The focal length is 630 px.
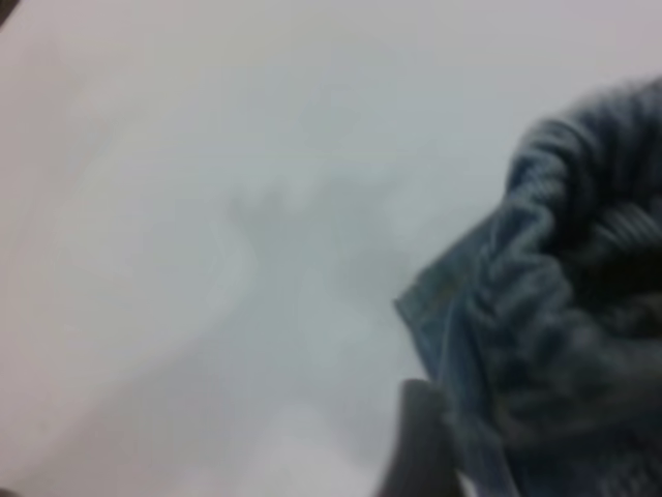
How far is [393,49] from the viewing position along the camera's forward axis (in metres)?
0.361

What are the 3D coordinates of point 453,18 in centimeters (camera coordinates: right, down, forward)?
(7.1, -13.1, 35.0)

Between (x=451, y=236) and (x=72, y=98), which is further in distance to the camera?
(x=72, y=98)

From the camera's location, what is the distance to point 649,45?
0.930ft

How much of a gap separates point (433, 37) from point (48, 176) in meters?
0.300

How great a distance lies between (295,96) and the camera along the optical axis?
0.383 m

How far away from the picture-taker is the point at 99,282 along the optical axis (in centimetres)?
39.8

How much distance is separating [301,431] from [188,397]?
73 millimetres

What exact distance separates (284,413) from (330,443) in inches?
1.14

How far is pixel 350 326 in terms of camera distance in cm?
30.1

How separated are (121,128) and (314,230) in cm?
19.8

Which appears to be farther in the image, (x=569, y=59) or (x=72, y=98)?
(x=72, y=98)

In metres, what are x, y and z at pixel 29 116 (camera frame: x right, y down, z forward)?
(-0.243, -0.114, 0.522)

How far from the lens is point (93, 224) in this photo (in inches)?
16.70

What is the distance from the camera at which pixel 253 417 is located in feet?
1.011

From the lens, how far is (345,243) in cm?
32.2
